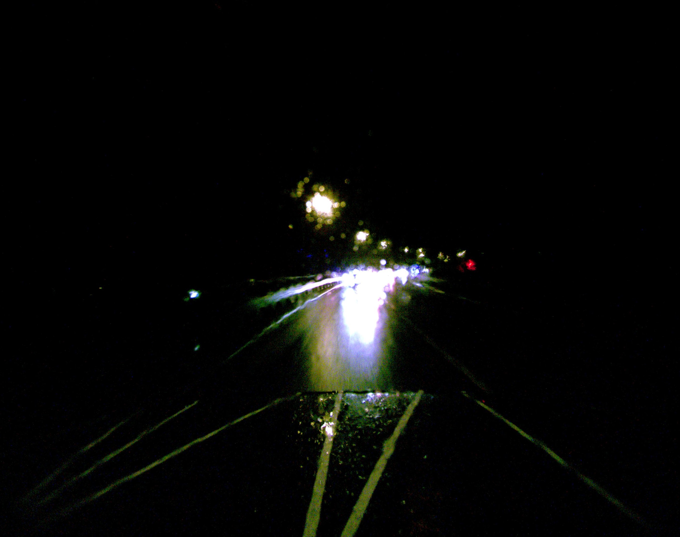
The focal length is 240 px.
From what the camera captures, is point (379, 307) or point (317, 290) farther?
point (317, 290)

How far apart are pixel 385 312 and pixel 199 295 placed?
6465 mm

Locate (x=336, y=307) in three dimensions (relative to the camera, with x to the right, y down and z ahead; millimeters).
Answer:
(-200, 1604, 10535)

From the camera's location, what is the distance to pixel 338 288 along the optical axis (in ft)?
70.4

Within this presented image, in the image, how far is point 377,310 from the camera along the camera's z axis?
9694 millimetres

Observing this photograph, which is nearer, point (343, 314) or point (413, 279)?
point (343, 314)

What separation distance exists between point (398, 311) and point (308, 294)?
24.3 feet

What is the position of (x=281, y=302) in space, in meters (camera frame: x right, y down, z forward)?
(-2.30, 1.18, 9.11)

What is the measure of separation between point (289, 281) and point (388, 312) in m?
12.4

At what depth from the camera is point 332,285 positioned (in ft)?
77.1

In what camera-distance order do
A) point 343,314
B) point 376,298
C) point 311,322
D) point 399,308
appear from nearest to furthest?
point 311,322, point 343,314, point 399,308, point 376,298

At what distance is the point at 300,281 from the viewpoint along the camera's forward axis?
22768mm

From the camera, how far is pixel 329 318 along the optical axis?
8.11 metres

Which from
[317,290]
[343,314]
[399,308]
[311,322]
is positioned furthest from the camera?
[317,290]

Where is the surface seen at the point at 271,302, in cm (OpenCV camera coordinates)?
(-243, 109, 835)

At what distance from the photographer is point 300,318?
26.9ft

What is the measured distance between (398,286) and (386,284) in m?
2.13

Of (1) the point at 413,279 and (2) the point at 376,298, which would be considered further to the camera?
(1) the point at 413,279

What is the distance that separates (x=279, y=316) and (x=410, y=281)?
2378 centimetres

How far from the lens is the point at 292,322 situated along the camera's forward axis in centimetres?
762

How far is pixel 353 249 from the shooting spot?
170ft

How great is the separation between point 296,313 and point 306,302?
2.93 m

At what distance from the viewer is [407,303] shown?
1120 centimetres
